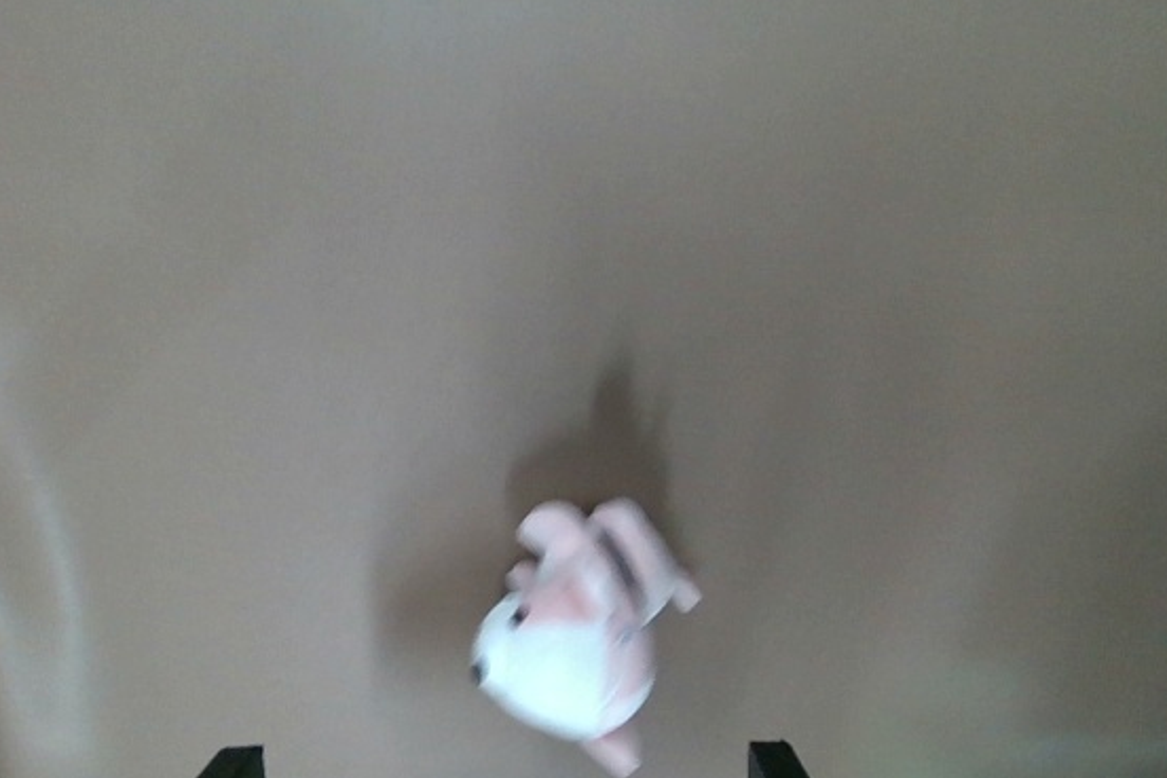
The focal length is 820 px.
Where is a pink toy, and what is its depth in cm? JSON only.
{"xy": [563, 656], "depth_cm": 50.1}
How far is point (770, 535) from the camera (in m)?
0.64
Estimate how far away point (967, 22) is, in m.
0.48
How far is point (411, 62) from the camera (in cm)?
47.9
